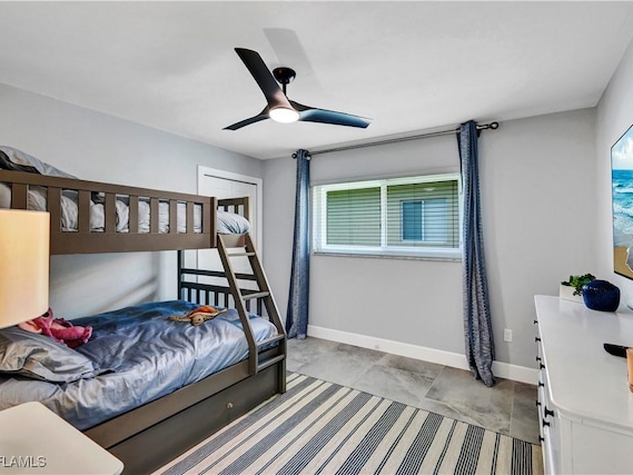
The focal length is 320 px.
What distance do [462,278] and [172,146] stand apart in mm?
3127

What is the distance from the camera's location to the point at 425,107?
2.53 m

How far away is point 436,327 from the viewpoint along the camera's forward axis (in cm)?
309

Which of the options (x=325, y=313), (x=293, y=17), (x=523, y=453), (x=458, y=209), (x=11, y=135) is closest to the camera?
(x=293, y=17)

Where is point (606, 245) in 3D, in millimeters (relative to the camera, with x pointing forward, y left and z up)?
(2091, -1969, -53)

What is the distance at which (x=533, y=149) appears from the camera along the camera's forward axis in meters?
2.63

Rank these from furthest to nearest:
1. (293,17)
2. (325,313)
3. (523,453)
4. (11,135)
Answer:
(325,313)
(11,135)
(523,453)
(293,17)

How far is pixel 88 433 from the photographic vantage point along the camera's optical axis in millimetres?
1451

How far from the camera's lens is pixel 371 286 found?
349 cm

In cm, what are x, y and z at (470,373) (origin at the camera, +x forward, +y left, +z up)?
(284, -140, -123)

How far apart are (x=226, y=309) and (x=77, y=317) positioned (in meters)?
1.17

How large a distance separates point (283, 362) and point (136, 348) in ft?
3.50

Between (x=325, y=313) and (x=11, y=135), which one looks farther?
(x=325, y=313)

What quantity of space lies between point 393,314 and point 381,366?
22.2 inches

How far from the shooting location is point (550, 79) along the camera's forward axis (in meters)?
2.04

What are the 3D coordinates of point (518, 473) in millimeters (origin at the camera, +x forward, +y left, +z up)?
(1648, -1075, -1250)

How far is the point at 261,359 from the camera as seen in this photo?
2.39 metres

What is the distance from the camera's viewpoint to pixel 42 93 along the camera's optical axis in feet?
7.84

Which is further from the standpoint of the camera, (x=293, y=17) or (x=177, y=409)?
(x=177, y=409)

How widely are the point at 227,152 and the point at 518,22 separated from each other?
3113 mm

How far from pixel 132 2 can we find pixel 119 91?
109 centimetres

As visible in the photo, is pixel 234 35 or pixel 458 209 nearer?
pixel 234 35

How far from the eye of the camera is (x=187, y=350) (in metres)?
1.93
